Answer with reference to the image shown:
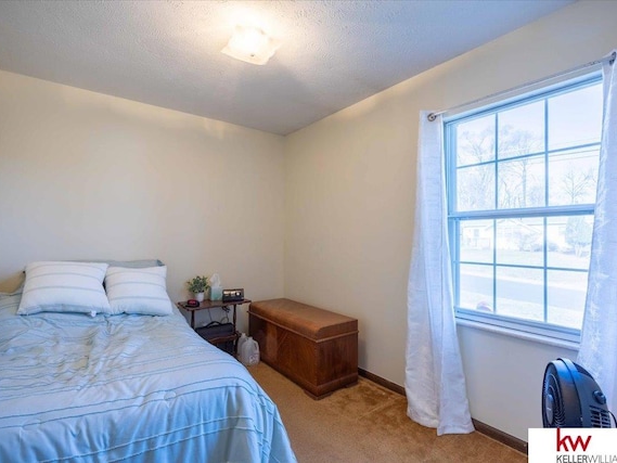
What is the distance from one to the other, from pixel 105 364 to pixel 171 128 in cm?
242

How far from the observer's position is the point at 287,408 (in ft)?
7.75

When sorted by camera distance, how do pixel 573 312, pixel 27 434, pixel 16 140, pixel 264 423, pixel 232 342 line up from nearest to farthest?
pixel 27 434 < pixel 264 423 < pixel 573 312 < pixel 16 140 < pixel 232 342

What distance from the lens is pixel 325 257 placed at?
332 centimetres

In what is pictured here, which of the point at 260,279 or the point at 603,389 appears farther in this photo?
the point at 260,279

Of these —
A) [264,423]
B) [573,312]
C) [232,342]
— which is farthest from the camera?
[232,342]

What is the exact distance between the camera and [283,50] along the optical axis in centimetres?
211

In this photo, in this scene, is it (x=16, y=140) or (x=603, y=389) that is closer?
(x=603, y=389)

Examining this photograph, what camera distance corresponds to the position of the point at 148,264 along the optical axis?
291cm

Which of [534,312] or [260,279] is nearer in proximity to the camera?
[534,312]

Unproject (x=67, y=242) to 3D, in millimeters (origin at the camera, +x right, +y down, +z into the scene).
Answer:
(-2023, 91, 2737)

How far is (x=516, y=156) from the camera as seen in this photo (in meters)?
1.98

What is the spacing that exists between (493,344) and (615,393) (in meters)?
0.62

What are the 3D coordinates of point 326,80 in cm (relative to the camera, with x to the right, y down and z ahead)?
(15, -119, 253)

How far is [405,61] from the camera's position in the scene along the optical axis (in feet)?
7.37

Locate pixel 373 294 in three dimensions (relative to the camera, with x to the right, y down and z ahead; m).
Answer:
(0.57, 0.55, 2.78)

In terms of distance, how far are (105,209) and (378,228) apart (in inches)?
95.5

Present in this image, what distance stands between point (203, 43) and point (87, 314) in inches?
77.8

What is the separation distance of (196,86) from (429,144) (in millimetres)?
1907

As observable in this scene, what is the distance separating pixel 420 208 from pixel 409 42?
1.07 m

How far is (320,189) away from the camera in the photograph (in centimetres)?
339

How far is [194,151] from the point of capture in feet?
11.0

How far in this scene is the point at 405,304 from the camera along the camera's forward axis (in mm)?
2517
